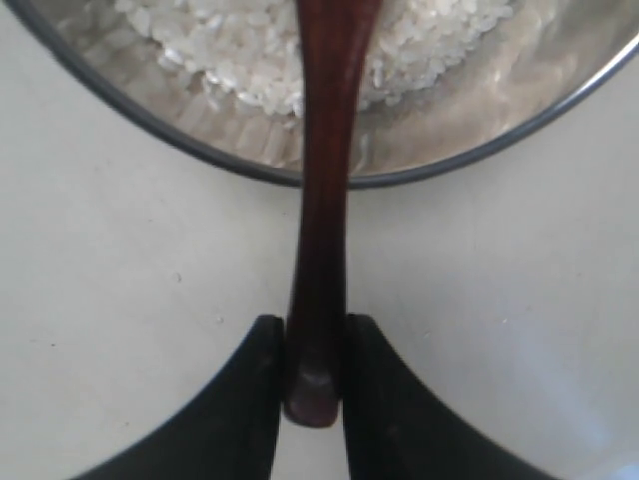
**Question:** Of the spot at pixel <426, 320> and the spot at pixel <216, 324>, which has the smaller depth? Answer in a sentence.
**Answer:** It's the spot at pixel <216, 324>.

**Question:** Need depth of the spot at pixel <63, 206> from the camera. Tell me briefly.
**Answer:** Roughly 16.7 cm.

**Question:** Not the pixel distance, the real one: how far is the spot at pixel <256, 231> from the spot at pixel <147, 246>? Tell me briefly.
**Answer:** Roughly 4.1 cm in a straight line.

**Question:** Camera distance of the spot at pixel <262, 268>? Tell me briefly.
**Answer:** 21.0 cm, roughly.

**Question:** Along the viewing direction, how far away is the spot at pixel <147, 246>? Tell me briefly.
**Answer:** Looks like 18.7 cm.

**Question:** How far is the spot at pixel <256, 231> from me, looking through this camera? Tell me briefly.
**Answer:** About 19.6 cm.

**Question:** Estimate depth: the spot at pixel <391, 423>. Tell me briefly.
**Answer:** 7.3 cm or so.

